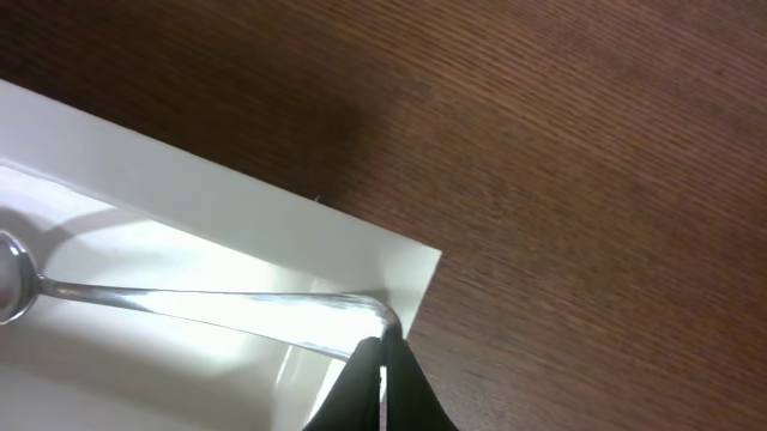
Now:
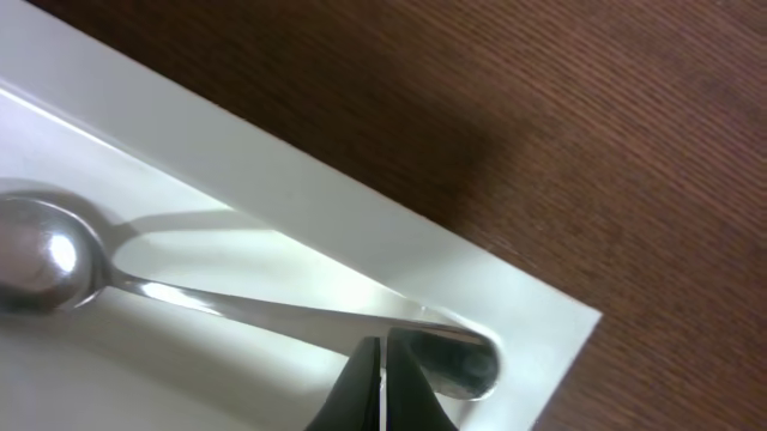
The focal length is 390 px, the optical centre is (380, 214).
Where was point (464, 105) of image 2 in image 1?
[332, 80]
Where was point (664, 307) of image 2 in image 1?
[557, 252]
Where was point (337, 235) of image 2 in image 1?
[176, 204]
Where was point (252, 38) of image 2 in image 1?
[117, 39]
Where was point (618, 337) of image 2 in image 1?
[519, 286]
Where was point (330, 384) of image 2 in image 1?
[239, 366]
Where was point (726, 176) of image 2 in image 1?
[596, 120]
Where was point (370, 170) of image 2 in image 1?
[250, 152]
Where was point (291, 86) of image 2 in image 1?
[162, 81]
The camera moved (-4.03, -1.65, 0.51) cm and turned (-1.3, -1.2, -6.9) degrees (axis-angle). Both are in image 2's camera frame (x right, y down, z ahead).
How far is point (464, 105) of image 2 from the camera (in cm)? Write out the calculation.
Match in image 1: (332, 80)
Lens distortion: small
Without the rotation = (332, 80) rotated by (1.3, 1.2, 6.9) degrees = (357, 66)
Disparity in x = 357 - 464 = -107 px
Pixels from centre = 357 - 380 = -23 px
Depth = (focal length * move right - pixels from centre * move ahead) / disparity = (390 * (-4.03) - (-23) * 0.51) / (-107) = (-1571.7 - (-11.73)) / (-107) = -1559.97 / (-107) = 14.6 cm
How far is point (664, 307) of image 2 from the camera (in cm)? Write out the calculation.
Match in image 1: (557, 252)
Lens distortion: small
Without the rotation = (557, 252) rotated by (1.3, 1.2, 6.9) degrees = (561, 265)
Disparity in x = 561 - 664 = -103 px
Pixels from centre = 561 - 380 = 181 px
Depth = (focal length * move right - pixels from centre * move ahead) / disparity = (390 * (-4.03) - 181 * 0.51) / (-103) = (-1571.7 - 92.31) / (-103) = -1664.01 / (-103) = 16.2 cm
